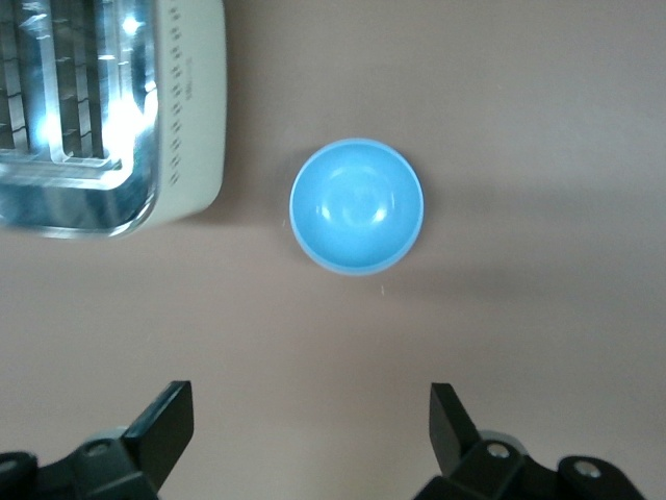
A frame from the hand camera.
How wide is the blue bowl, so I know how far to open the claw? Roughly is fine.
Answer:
5 inches
